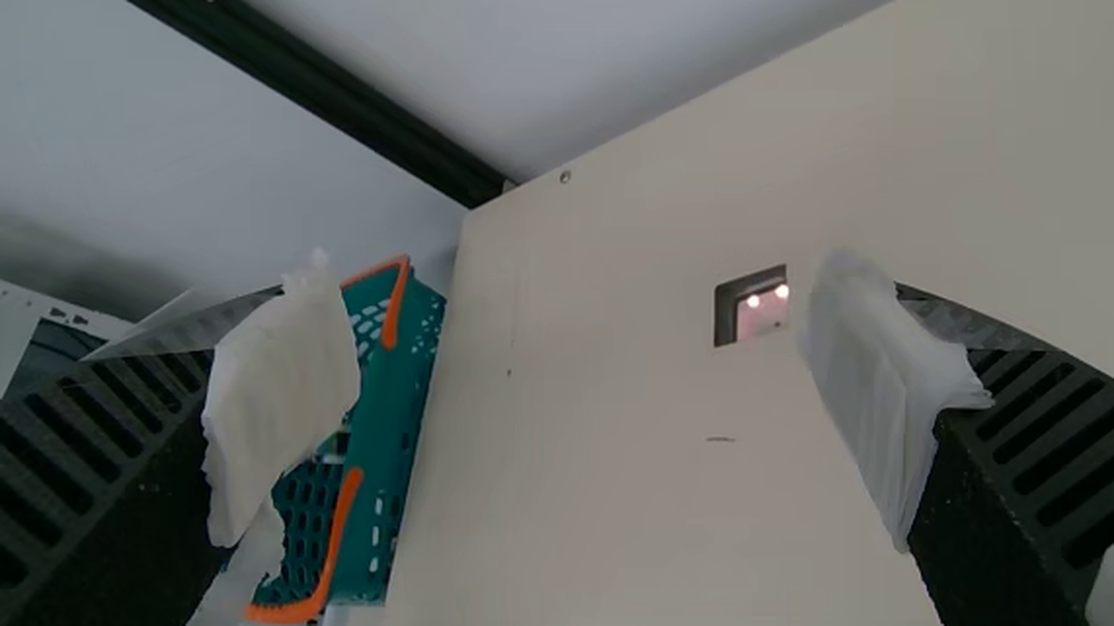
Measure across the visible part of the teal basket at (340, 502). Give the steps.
Real size: about 38.4 cm
Edge pixels: (313, 618), (388, 261)
Size in the image = sqrt((388 - 313)^2 + (618 - 261)^2) = 365 px
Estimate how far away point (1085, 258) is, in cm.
40.6
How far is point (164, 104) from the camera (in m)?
0.82
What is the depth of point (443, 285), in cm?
100.2
